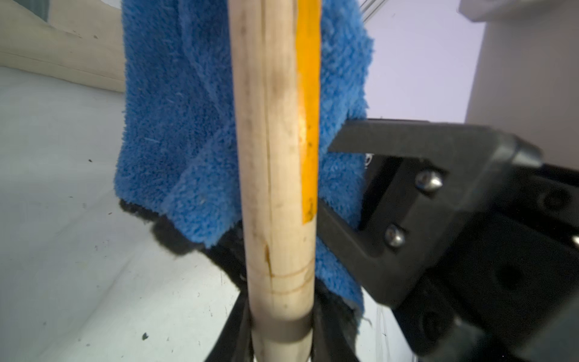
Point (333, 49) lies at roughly 6.2 cm from the camera.
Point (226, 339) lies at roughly 6.5 cm from the camera.
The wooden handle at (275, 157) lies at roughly 5.6 cm from the camera.
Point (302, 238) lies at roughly 6.5 cm from the camera.
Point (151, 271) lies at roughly 17.7 cm from the camera.
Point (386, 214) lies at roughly 7.8 cm from the camera.
